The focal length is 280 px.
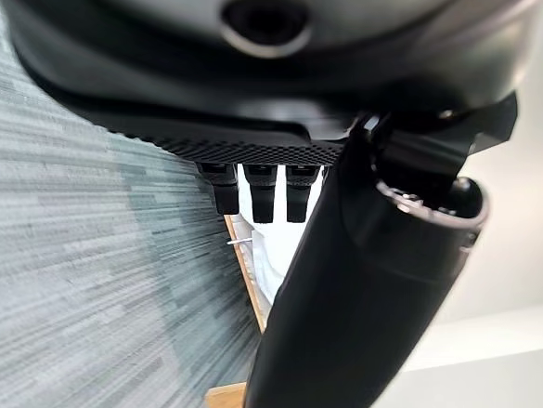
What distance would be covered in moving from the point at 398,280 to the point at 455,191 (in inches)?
0.97

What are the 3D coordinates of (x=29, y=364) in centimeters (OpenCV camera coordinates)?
(-49.1, 32.6, 58.0)

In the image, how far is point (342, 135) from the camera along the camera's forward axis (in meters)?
0.070

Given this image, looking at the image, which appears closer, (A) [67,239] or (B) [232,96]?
(B) [232,96]

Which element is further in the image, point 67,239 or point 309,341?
point 67,239

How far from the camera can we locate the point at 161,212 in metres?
1.064

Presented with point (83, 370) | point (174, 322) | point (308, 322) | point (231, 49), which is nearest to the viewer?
point (231, 49)

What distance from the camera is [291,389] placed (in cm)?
8.0

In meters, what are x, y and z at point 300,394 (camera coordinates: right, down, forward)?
(0.008, 0.056, 0.080)

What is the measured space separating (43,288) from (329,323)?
80.4cm

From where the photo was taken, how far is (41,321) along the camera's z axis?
62.9 cm

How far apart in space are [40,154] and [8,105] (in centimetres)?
12.9

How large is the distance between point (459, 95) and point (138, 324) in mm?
956

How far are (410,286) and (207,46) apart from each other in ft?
0.207

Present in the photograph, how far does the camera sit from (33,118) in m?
0.777

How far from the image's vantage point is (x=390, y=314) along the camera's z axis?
2.58 inches

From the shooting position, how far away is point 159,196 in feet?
3.530

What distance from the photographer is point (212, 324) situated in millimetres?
1089

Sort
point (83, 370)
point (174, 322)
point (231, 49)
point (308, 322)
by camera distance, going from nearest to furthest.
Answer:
point (231, 49)
point (308, 322)
point (83, 370)
point (174, 322)

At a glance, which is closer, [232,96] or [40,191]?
[232,96]

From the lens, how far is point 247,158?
0.095 metres

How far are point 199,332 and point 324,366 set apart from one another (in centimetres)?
107.2

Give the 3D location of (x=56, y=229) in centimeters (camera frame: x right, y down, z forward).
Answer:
(-53.1, 6.4, 72.9)
